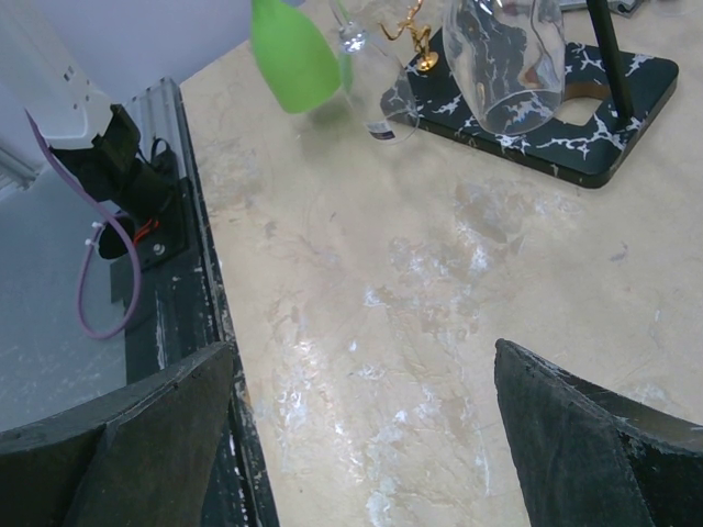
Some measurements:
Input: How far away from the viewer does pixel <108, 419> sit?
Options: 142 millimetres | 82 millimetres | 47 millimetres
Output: 82 millimetres
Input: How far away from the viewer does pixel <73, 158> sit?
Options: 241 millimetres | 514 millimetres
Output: 514 millimetres
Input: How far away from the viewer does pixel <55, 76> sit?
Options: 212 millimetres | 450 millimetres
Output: 450 millimetres
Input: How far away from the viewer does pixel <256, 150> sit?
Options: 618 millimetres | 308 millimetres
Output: 618 millimetres
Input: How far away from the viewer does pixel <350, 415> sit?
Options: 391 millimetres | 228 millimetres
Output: 391 millimetres
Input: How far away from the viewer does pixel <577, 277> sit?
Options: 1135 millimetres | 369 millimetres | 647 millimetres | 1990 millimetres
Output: 369 millimetres
